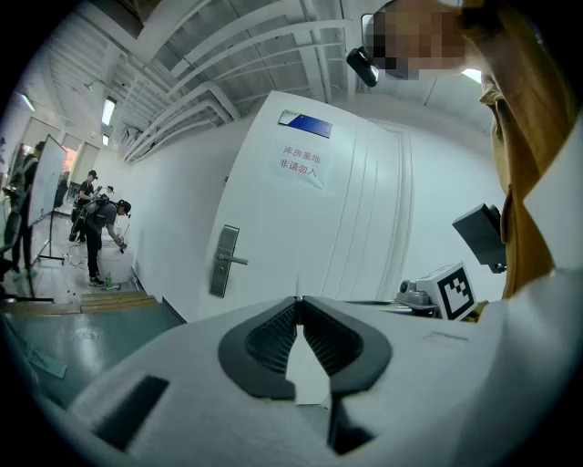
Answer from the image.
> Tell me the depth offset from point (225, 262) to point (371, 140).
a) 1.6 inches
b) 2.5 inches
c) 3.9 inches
c
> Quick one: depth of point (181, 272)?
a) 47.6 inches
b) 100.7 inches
a
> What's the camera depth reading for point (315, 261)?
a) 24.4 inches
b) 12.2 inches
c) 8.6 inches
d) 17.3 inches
a
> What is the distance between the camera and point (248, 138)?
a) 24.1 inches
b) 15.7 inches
a
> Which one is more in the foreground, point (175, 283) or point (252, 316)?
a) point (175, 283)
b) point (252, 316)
b
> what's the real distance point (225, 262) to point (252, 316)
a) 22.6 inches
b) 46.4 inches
a
